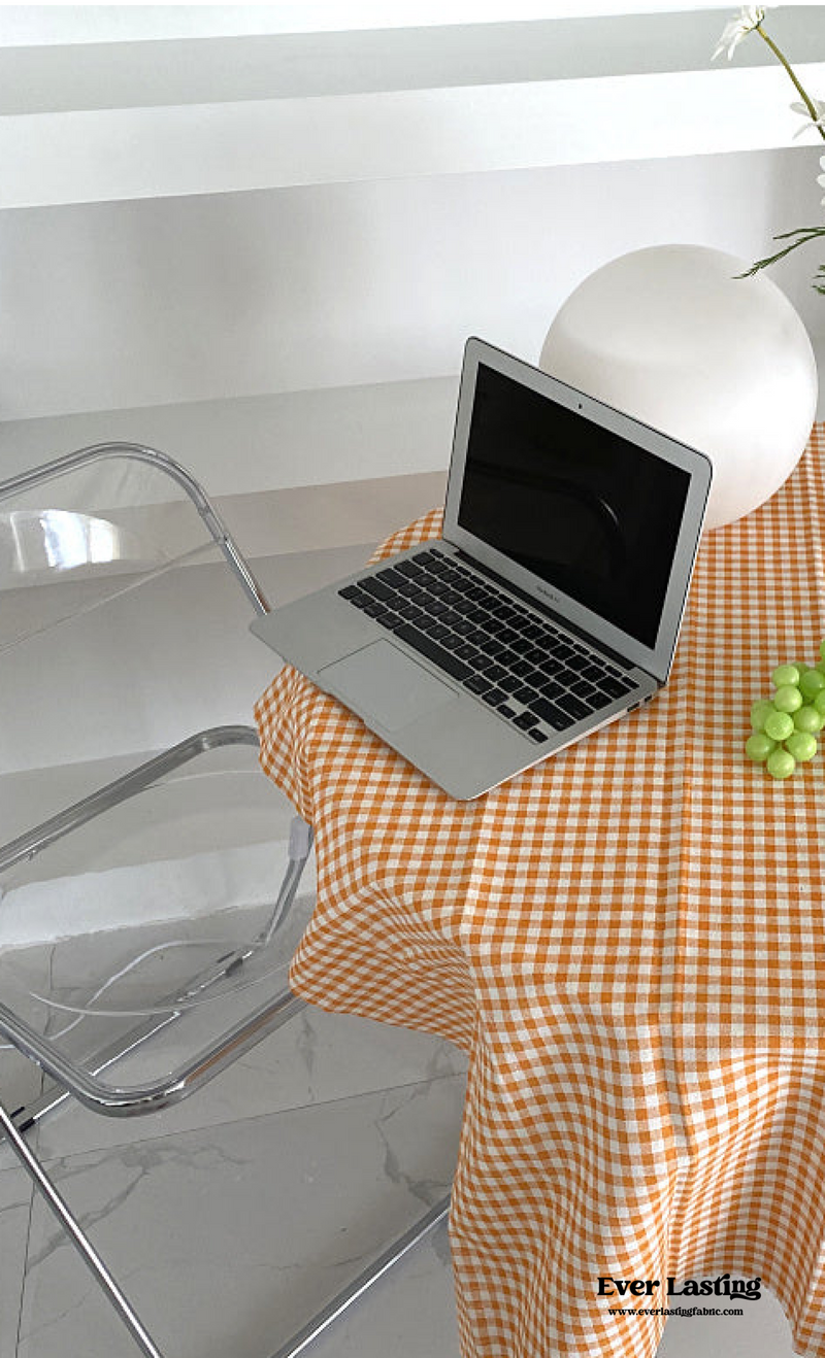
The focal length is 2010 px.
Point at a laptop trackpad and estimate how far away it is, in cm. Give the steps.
Position in the image: (386, 684)
Edge pixels: (320, 670), (452, 701)
Size in the image = √((452 − 320)² + (701 − 670)²) = 136 px
Actual size ≈ 10.7 cm
Depth = focal length × actual size ÷ size in the image = 2010 × 10.7 ÷ 136 = 158.1 cm
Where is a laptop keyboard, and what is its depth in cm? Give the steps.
Position in the image: (488, 643)
Edge pixels: (368, 575), (599, 708)
Size in the image = √((599 − 368)² + (708 − 575)²) = 267 px
Actual size ≈ 21.6 cm
Depth = focal length × actual size ÷ size in the image = 2010 × 21.6 ÷ 267 = 162.6 cm
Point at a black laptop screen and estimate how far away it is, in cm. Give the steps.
Position in the image: (572, 503)
Edge pixels: (474, 397), (662, 606)
Size in the image = √((662 − 474)² + (606 − 397)²) = 281 px
Actual size ≈ 22.8 cm
Depth = focal length × actual size ÷ size in the image = 2010 × 22.8 ÷ 281 = 163.1 cm
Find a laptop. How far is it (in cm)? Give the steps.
Position in the image: (517, 587)
Edge pixels: (386, 742), (648, 428)
Size in the image = √((648 − 386)² + (742 − 428)²) = 409 px
Actual size ≈ 32.9 cm
Depth = focal length × actual size ÷ size in the image = 2010 × 32.9 ÷ 409 = 161.7 cm
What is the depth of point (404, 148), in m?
1.91
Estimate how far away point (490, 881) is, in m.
1.44
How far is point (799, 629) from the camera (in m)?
1.62
